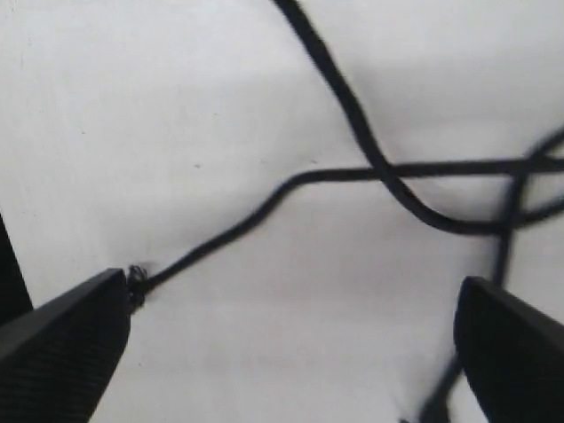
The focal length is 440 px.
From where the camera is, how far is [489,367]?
104 millimetres

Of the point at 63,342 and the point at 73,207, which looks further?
the point at 73,207

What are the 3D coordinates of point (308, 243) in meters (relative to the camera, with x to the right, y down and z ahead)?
(0.013, 0.016, 0.215)

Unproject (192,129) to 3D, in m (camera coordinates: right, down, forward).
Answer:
(-0.041, -0.037, 0.198)

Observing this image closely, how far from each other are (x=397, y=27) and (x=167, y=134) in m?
0.11

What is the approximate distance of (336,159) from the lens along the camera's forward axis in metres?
0.20

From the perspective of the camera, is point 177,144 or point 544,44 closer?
point 544,44

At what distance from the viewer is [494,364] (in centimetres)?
10.2

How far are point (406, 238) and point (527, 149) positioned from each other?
63 mm

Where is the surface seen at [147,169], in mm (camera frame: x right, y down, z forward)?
(-64, -20, 208)

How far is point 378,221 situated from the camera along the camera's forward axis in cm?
20.6

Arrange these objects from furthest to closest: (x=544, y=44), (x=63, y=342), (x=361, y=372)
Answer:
(x=361, y=372), (x=544, y=44), (x=63, y=342)

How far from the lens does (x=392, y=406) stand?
247 mm

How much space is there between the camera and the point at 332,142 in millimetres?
193

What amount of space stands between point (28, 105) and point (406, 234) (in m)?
0.18

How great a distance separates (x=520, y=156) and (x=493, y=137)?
0.01 m

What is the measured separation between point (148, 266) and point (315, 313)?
9.0 cm

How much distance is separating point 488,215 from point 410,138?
5.1 cm

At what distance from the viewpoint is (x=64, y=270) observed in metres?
0.23

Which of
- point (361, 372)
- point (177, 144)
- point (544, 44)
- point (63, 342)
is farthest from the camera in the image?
point (361, 372)

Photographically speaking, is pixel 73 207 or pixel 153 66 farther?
pixel 73 207

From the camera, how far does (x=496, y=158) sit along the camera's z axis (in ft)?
0.61

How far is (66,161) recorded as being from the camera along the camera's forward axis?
0.691 feet
